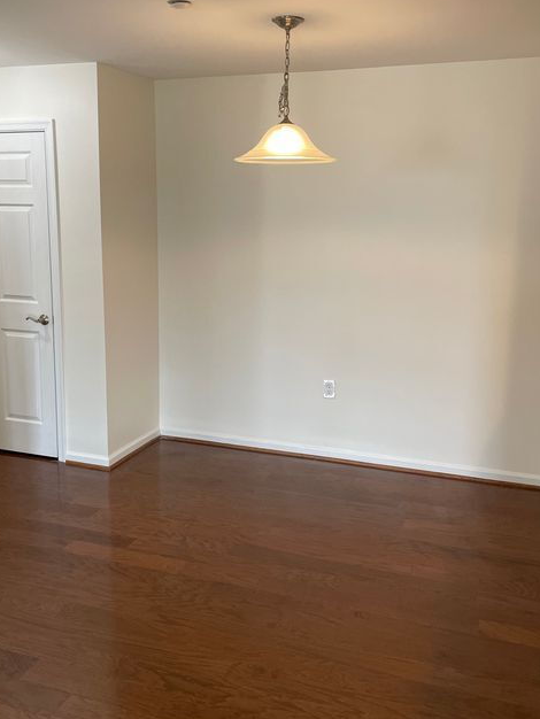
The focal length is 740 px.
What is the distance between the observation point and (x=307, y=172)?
4.45m

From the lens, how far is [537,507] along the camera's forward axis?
4.09 m

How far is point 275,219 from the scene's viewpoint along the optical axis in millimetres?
4558

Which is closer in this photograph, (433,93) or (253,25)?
(253,25)

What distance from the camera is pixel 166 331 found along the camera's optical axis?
4.93m

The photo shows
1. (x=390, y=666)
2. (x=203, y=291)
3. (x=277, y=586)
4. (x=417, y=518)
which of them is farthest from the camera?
(x=203, y=291)

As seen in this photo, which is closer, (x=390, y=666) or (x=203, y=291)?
(x=390, y=666)

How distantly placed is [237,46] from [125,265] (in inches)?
59.2

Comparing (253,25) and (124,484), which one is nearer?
(253,25)

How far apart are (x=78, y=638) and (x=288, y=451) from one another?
2271 mm

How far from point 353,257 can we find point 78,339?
1.71 m

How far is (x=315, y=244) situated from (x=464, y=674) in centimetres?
264

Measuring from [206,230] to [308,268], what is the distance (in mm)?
714

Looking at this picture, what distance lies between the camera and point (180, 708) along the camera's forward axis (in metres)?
2.40

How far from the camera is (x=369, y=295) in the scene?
446 centimetres

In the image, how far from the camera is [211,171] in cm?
463

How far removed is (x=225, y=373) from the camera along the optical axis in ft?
16.0

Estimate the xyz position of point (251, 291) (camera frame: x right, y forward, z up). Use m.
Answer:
(-0.12, 4.69, 0.43)

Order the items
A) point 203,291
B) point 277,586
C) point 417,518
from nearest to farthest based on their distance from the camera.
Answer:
point 277,586 → point 417,518 → point 203,291

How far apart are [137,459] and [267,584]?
1719mm

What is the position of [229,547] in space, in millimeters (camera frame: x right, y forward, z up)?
(-195, 3519, -892)

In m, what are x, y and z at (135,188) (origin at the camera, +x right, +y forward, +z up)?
(-0.83, 4.49, 1.04)

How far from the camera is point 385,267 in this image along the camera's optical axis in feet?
14.4
